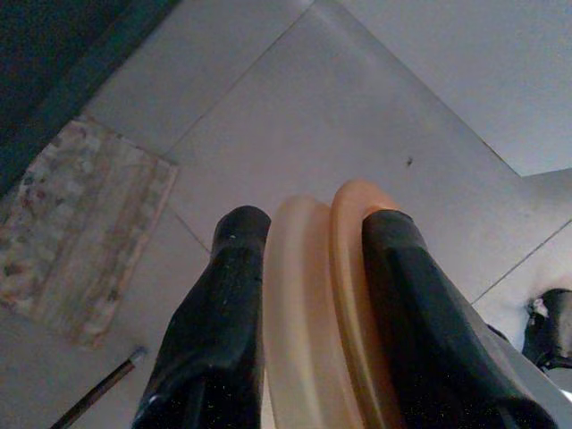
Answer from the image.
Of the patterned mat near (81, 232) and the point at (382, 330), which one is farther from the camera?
The patterned mat near (81, 232).
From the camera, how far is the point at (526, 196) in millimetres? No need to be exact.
603 mm.
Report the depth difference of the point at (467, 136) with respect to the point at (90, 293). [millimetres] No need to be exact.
-111 mm.
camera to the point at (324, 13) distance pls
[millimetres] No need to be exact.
653 mm.
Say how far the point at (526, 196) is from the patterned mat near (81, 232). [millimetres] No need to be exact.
824 mm.
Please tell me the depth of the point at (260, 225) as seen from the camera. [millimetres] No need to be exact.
83 mm.
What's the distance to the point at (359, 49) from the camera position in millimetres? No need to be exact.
643 mm.
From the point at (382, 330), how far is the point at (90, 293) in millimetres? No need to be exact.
791 mm.
